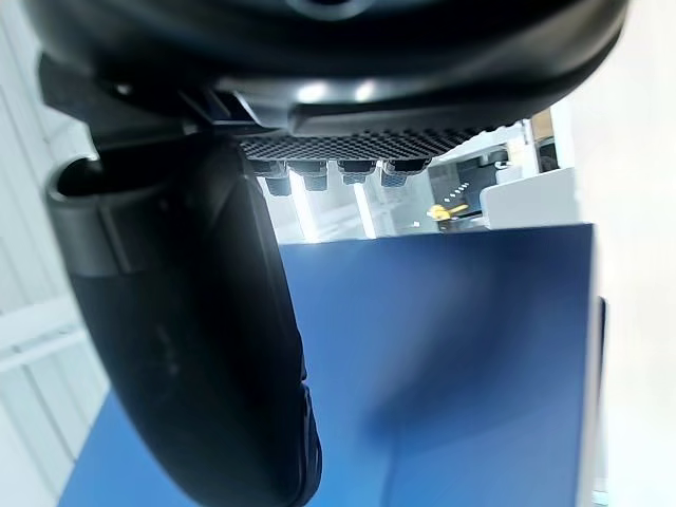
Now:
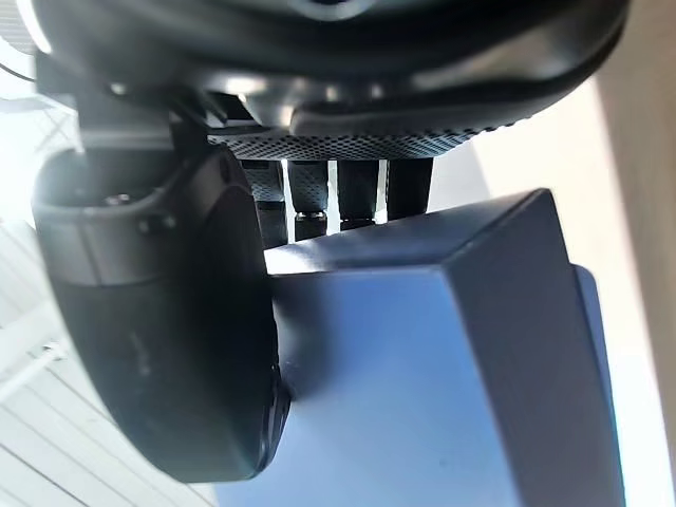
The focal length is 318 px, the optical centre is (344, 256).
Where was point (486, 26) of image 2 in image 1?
on the gripper
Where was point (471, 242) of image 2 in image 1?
moved
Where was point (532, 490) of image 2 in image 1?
out of view
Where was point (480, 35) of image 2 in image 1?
on the gripper
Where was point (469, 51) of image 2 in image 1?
on the gripper
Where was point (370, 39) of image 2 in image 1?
on the gripper
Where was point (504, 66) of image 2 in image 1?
on the gripper
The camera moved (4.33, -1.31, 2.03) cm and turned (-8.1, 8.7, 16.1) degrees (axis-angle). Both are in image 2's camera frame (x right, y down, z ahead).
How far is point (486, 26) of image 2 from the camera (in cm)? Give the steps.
Match in image 1: it moves with the camera, so can't triangulate
Depth ≈ 4.3 cm
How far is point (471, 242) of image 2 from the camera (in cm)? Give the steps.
Match in image 1: it moved, so can't triangulate
Depth ≈ 6.0 cm
